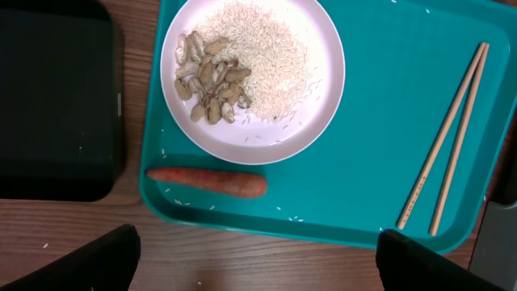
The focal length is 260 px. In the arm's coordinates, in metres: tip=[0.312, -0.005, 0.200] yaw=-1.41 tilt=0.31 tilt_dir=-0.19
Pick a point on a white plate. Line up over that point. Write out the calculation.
White plate: pixel (257, 142)
Where the gripper would land: (238, 147)
Gap right in the picture ≈ 0.021 m
Gap up in the picture ≈ 0.004 m
Picture right, in the arm's axes = (cos(yaw), sin(yaw)) = (cos(-1.41), sin(-1.41)) = (0.160, -0.987)
Picture up, in the arm's axes = (-sin(yaw), cos(yaw)) = (0.987, 0.160)
Move = gap right × picture right + gap up × picture up = 0.021 × (0.160, -0.987) + 0.004 × (0.987, 0.160) = (0.007, -0.020) m
Target = tip + move = (0.312, -0.005) + (0.007, -0.020) = (0.319, -0.025) m
Length of the move = √(0.007² + (-0.020)²) = 0.021 m
Lined up before the move (within 0.02 m)? 0.021 ≥ 0.02, so no
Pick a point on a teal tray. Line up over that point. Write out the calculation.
Teal tray: pixel (340, 186)
Where the gripper would land: (238, 147)
Gap right in the picture ≈ 0.124 m
Gap up in the picture ≈ -0.050 m
Picture right, in the arm's axes = (cos(yaw), sin(yaw)) = (cos(-1.41), sin(-1.41)) = (0.160, -0.987)
Picture up, in the arm's axes = (-sin(yaw), cos(yaw)) = (0.987, 0.160)
Move = gap right × picture right + gap up × picture up = 0.124 × (0.160, -0.987) + (-0.050) × (0.987, 0.160) = (-0.030, -0.130) m
Target = tip + move = (0.312, -0.005) + (-0.030, -0.130) = (0.282, -0.135) m
Length of the move = √((-0.030)² + (-0.130)²) = 0.133 m
Lined up before the move (within 0.02 m)? 0.133 ≥ 0.02, so no
